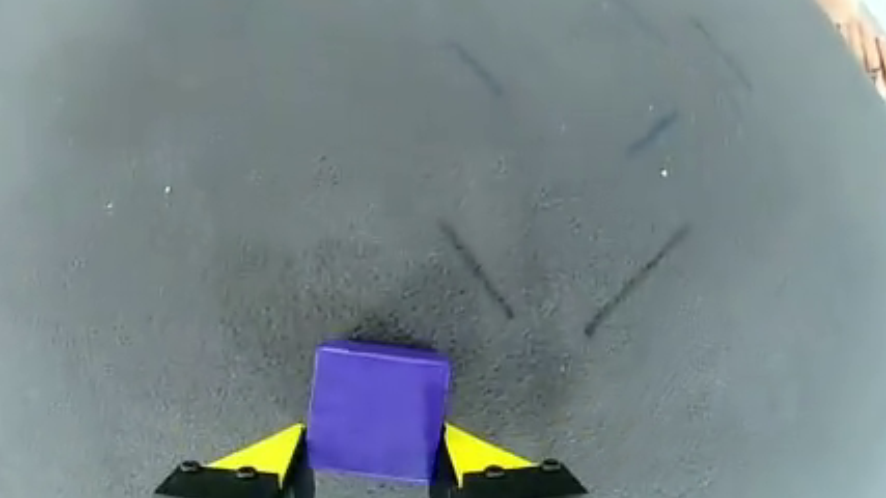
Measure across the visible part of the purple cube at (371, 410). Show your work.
Real size ≈ 2.9 cm
Endpoints: (311, 402), (445, 420)
Size in pixels = √((445 - 311)² + (420 - 402)²) = 135 px
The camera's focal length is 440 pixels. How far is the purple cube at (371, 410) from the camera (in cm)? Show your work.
Distance = focal length · real size / size in pixels = 440 · 2.9 / 135 = 9.5 cm
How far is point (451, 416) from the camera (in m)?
0.12
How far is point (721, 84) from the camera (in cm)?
13.3
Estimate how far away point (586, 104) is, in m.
0.13
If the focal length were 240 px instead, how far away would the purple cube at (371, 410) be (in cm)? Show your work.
Distance = focal length · real size / size in pixels = 240 · 2.9 / 135 = 5.2 cm
